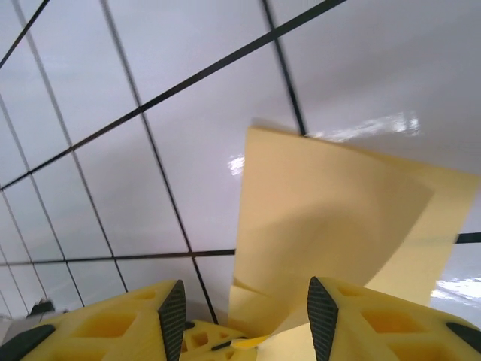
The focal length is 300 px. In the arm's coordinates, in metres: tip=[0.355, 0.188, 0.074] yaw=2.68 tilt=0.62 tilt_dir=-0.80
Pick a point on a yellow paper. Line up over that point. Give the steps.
Yellow paper: at (328, 210)
Spot straight below the gripper: (317, 225)
Offset right in the image ≈ 0.004 m
Offset up in the image ≈ 0.009 m
Image right, in the arm's axes = (cos(yaw), sin(yaw)) = (cos(2.68), sin(2.68)) = (-0.895, 0.445)
Image up, in the arm's axes = (-sin(yaw), cos(yaw)) = (-0.445, -0.895)
Move = offset right × image right + offset up × image up = 0.004 × (-0.895, 0.445) + 0.009 × (-0.445, -0.895) = (-0.008, -0.006) m
New position = tip + move = (0.355, 0.188) + (-0.008, -0.006) = (0.347, 0.182) m
Distance to move = √((-0.008)² + (-0.006)²) = 0.010 m
Lined up to begin with (within 0.02 m)? 0.010 < 0.02, so yes
